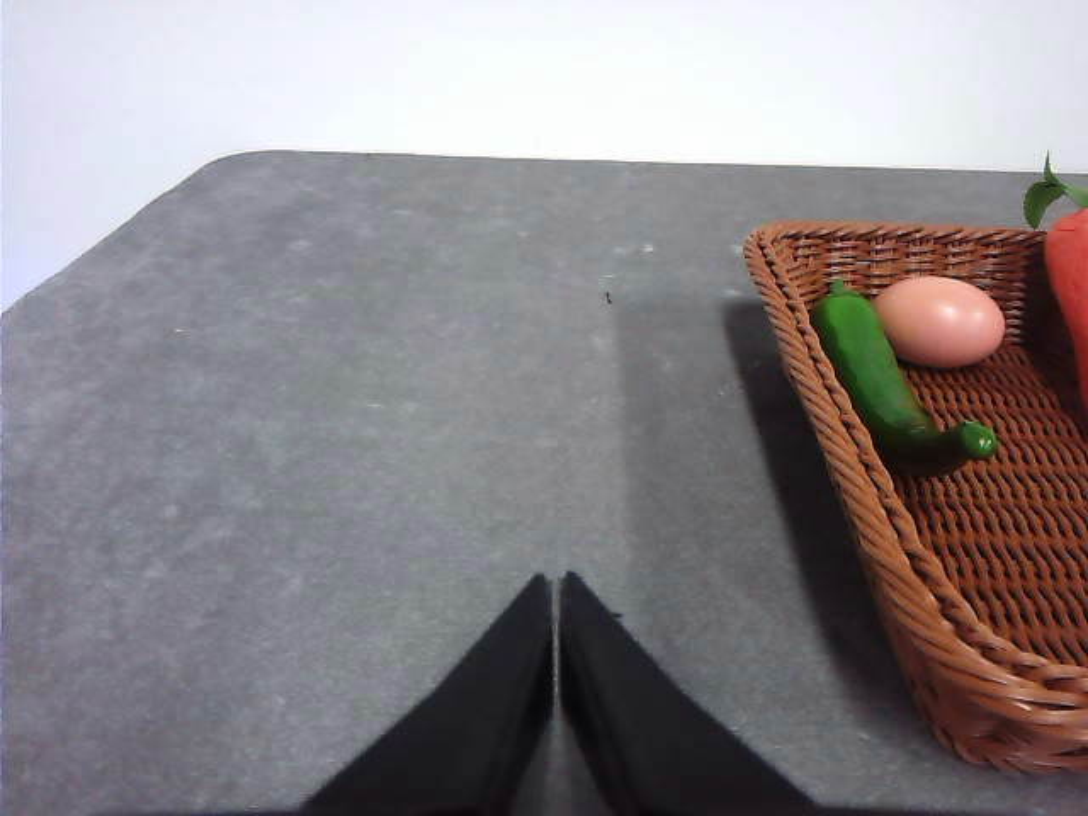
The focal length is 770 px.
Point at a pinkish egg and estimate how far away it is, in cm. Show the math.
Pixel: (939, 322)
Edges: (922, 275), (964, 365)
Apparent size = sqrt((964 - 922)**2 + (365 - 275)**2) = 99 px
Physical size ~ 4.9 cm
Distance from the camera = focal length * physical size / apparent size = 770 * 4.9 / 99 = 38.1 cm
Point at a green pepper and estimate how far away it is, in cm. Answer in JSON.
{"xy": [884, 383], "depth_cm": 32.3}
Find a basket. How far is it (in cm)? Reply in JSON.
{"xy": [850, 493], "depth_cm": 22.4}
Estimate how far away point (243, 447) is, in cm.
35.0
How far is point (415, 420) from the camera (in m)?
0.371
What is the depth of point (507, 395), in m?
0.390
